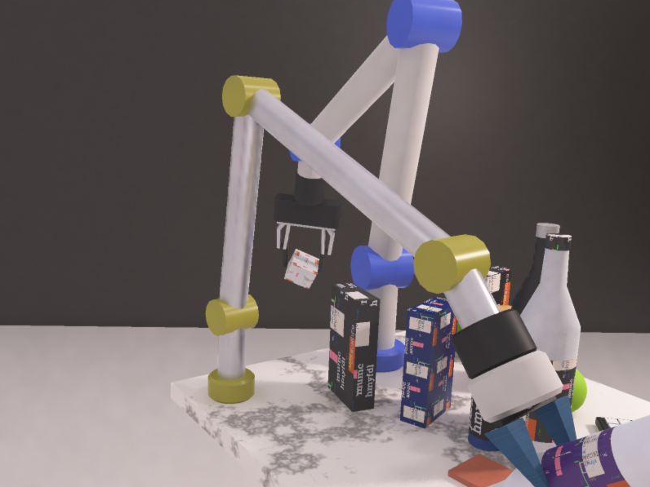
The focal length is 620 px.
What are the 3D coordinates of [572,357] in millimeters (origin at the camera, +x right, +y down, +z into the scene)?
(307, 142, 774)

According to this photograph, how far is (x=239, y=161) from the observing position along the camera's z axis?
2.866 feet

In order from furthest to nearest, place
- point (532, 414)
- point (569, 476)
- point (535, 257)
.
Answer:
point (535, 257) → point (532, 414) → point (569, 476)

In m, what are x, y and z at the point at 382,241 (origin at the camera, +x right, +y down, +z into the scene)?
(0.098, -0.004, 1.061)

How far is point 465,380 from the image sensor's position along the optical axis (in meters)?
1.076

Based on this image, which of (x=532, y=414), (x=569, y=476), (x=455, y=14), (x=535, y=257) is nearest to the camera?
(x=569, y=476)

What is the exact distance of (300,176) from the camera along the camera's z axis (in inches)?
52.38

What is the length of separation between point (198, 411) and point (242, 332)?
13.4 centimetres

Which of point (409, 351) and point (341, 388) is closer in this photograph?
point (409, 351)

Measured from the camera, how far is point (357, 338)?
3.013 ft

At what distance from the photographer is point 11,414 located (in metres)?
2.418

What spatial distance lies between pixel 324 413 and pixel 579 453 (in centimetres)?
45.2

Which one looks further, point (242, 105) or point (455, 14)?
point (455, 14)

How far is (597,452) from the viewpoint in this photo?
53.1 cm

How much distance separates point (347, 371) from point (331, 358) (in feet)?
0.199

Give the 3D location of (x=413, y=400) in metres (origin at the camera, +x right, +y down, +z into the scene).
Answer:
(0.128, 0.228, 0.901)

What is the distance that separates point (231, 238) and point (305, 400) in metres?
0.283

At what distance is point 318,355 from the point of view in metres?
1.166

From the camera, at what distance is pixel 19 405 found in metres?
2.494

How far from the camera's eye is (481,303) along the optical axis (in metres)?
0.620

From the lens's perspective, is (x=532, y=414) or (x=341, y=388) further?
(x=341, y=388)

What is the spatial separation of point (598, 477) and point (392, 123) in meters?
0.625

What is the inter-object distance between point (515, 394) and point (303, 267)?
89.3 centimetres
